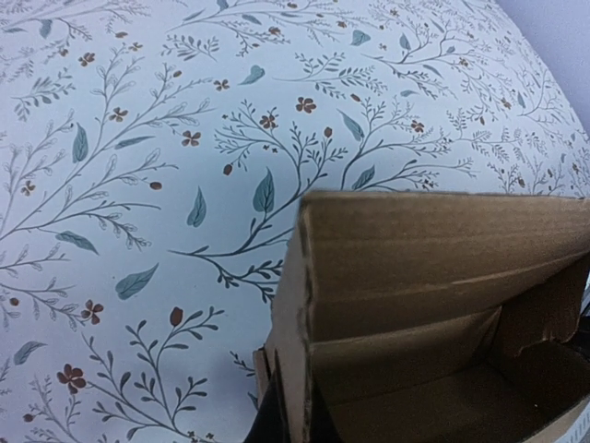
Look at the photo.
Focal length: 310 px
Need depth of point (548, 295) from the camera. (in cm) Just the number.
14.4
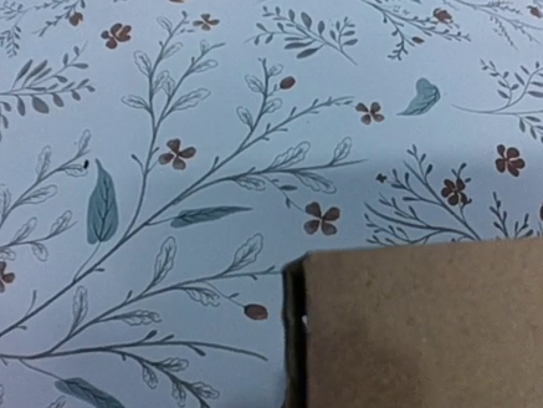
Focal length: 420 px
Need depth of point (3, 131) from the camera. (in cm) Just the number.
16.9
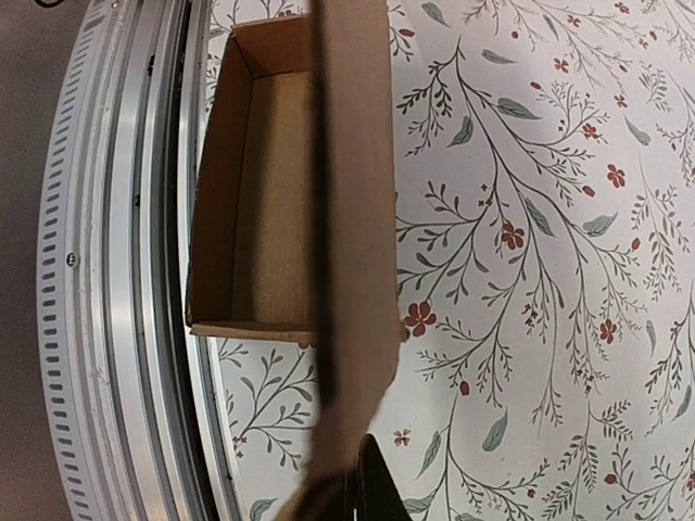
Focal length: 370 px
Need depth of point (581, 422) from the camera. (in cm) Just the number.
18.1
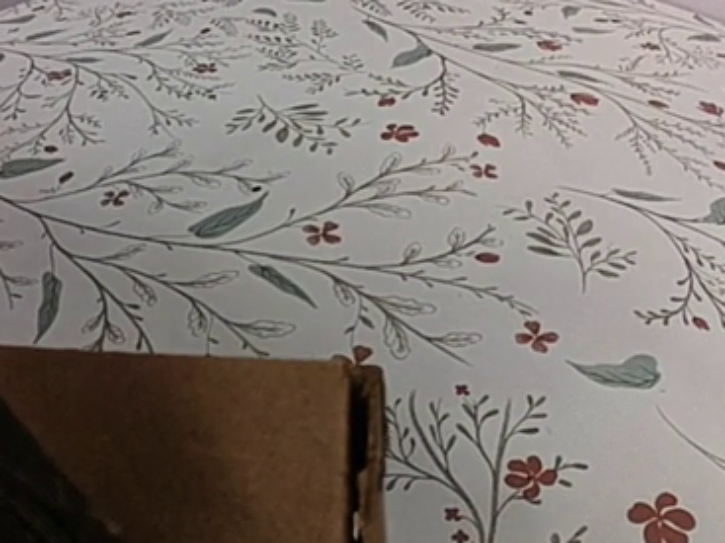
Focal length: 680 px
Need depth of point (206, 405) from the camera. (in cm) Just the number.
6.4
